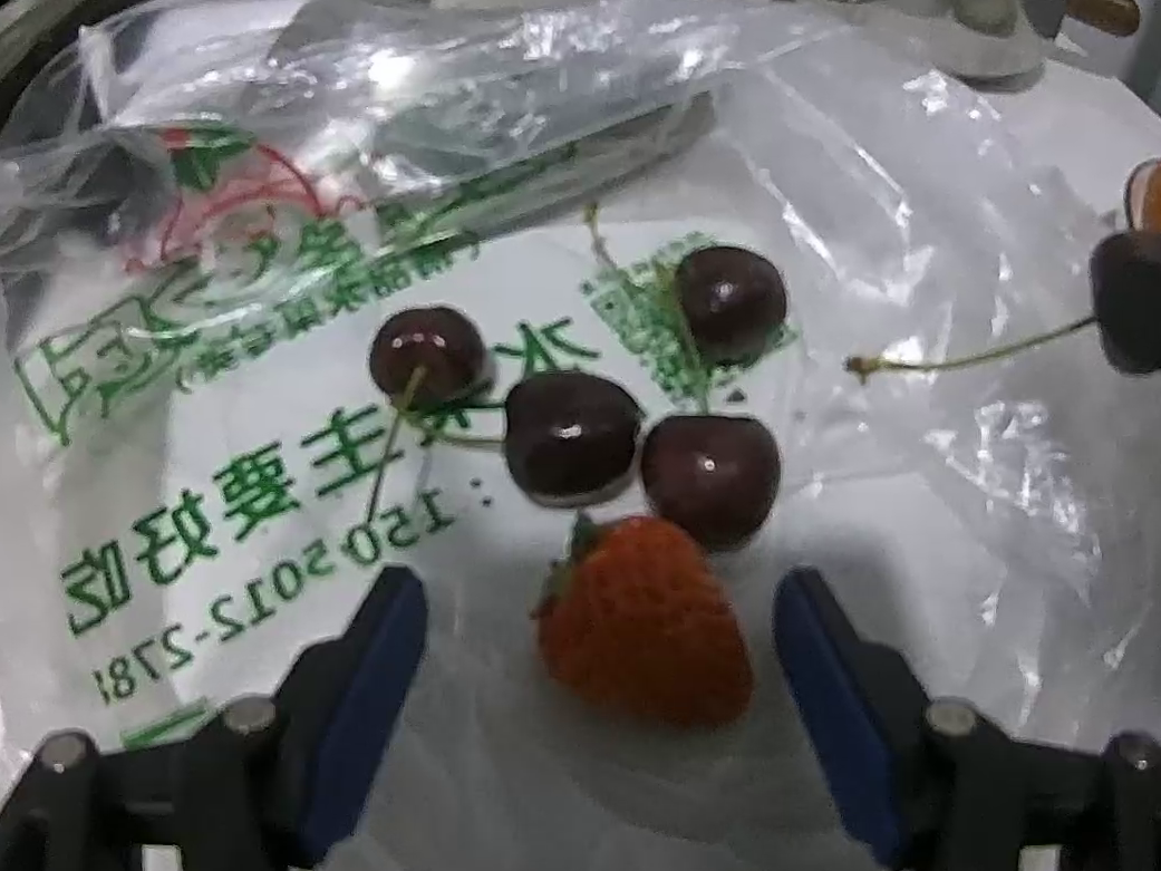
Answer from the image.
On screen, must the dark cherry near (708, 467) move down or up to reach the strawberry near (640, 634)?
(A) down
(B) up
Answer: A
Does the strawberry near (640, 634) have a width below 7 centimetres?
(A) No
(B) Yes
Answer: B
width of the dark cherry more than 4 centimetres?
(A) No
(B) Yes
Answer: A
